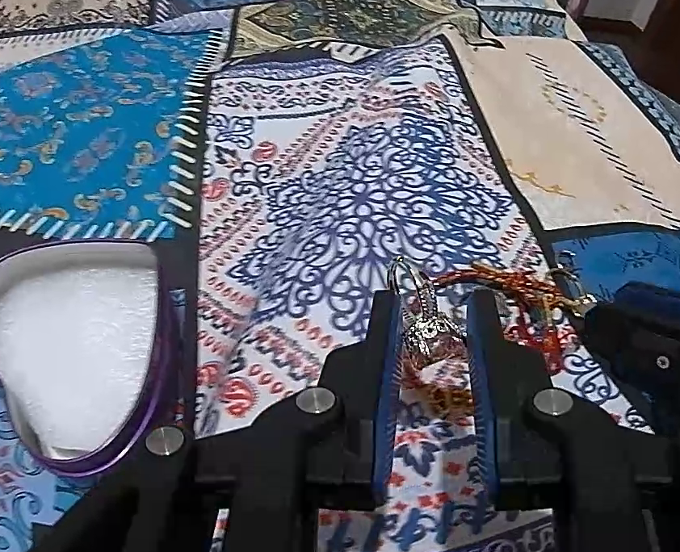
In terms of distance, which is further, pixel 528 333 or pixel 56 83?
pixel 56 83

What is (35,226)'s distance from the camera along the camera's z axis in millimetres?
226

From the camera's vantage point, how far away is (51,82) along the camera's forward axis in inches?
11.25

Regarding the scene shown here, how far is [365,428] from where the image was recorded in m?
0.082

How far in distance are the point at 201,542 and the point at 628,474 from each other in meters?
0.068

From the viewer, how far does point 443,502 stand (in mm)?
131

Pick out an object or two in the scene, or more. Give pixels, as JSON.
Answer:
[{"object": "small silver filigree charm", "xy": [430, 336]}]

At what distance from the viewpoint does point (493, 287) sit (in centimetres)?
18.3

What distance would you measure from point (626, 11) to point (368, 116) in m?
2.244

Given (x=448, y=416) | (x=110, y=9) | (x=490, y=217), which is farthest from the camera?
(x=110, y=9)

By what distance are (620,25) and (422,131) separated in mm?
2259

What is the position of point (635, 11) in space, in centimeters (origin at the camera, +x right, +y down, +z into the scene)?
(134.3, -119.4, 174.8)

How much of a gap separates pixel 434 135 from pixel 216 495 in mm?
205

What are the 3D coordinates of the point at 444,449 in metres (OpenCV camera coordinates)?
(0.030, 0.055, 0.146)

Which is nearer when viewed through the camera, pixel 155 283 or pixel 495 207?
pixel 155 283

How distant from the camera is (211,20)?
1.341ft

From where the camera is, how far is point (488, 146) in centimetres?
25.0

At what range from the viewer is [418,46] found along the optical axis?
0.309 meters
